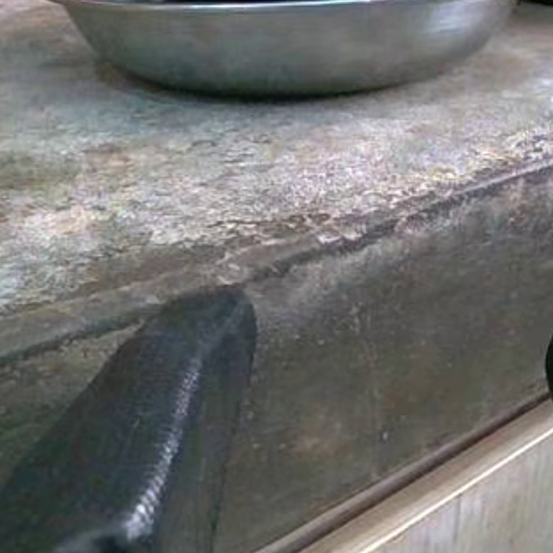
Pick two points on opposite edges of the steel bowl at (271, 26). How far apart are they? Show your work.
True size: about 12.8 cm
Edge pixels: (79, 29), (503, 23)
Size in pixels = sqrt((503 - 79)^2 + (29 - 23)^2) = 424 px
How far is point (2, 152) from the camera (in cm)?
17.6
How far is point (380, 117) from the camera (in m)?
0.194
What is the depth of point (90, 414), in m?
0.068
